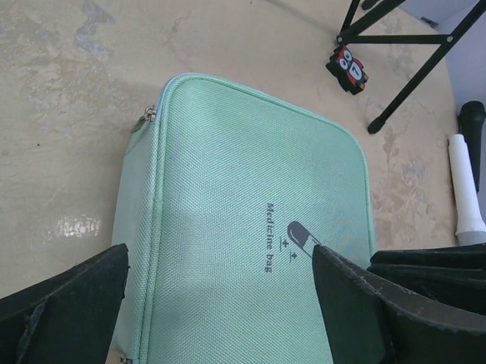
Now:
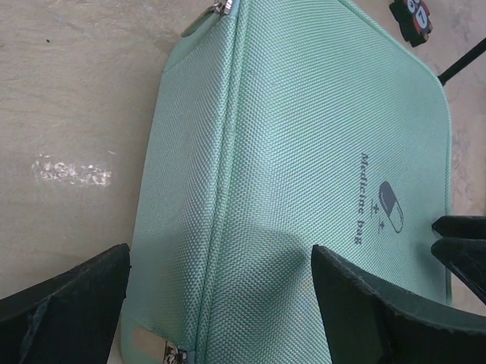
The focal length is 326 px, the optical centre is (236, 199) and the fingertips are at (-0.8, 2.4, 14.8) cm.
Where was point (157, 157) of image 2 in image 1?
[121, 220]
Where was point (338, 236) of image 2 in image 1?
[248, 268]
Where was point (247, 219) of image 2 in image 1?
[174, 261]
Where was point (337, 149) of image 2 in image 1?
[244, 203]
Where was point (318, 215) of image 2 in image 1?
[229, 254]
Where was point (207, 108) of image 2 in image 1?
[143, 186]
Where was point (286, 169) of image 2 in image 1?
[202, 223]
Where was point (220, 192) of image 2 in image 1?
[153, 245]
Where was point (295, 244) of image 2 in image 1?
[212, 276]
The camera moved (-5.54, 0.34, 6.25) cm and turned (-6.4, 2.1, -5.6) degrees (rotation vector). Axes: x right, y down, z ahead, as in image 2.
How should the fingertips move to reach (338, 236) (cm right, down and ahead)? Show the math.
Same point in image 1: (248, 268)
Lens distortion: small
Corrected for the turn = (248, 268) rotated by (6.4, -2.1, 5.6) degrees = (231, 231)
Parallax in x = 231 - 338 = -107 px
Pixels from centre = 231 - 236 = -5 px
Depth = (focal length * move right - pixels from centre * move ahead) / parallax = (326 * (-5.54) - (-5) * 6.25) / (-107) = (-1806.04 - (-31.25)) / (-107) = -1774.79 / (-107) = 16.6 cm
Right of the camera = (x - centre x) * depth / focal length = (338 - 236) * 16.6 / 326 = 5.2 cm
Down from the camera = (y - centre y) * depth / focal length = (236 - 199) * 16.6 / 326 = 1.9 cm
Offset = (right, down, depth) - fingertips = (5.2, 1.9, 16.6) - (-0.8, 2.4, 14.8) = (6.0, -0.5, 1.8) cm
Would closing now pinch that exact spot? no
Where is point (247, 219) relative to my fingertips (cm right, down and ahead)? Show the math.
Same point in image 1: (174, 261)
Lens distortion: small
Corrected for the turn = (174, 261) rotated by (6.4, -2.1, 5.6) degrees = (159, 217)
Parallax in x = 159 - 247 = -88 px
Pixels from centre = 159 - 236 = -77 px
Depth = (focal length * move right - pixels from centre * move ahead) / parallax = (326 * (-5.54) - (-77) * 6.25) / (-88) = (-1806.04 - (-481.25)) / (-88) = -1324.79 / (-88) = 15.1 cm
Right of the camera = (x - centre x) * depth / focal length = (247 - 236) * 15.1 / 326 = 0.5 cm
Down from the camera = (y - centre y) * depth / focal length = (219 - 199) * 15.1 / 326 = 0.9 cm
Offset = (right, down, depth) - fingertips = (0.5, 0.9, 15.1) - (-0.8, 2.4, 14.8) = (1.3, -1.5, 0.3) cm
Would closing now pinch that exact spot? maybe
